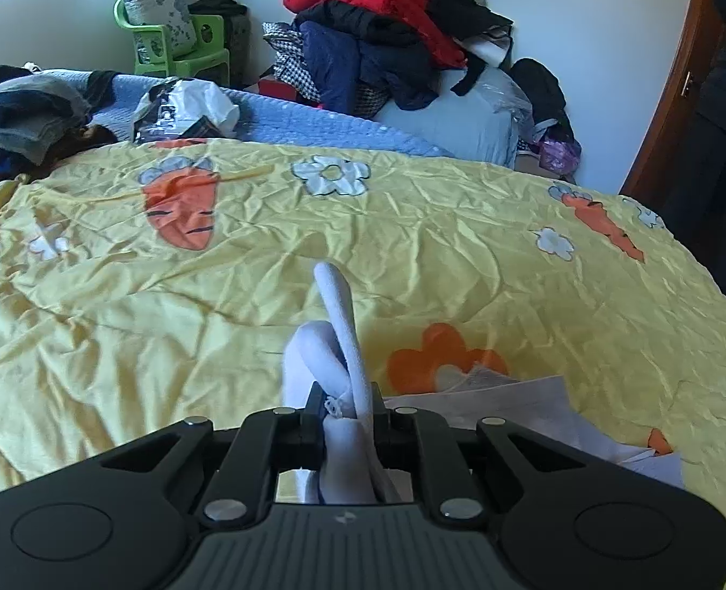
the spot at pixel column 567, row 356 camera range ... 32.2 centimetres
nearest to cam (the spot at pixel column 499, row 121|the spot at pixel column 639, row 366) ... the spot at pixel column 639, row 366
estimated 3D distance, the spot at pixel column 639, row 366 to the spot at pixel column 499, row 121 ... 125.7 centimetres
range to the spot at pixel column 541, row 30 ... 141.0 centimetres
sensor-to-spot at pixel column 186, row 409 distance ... 22.9 centimetres
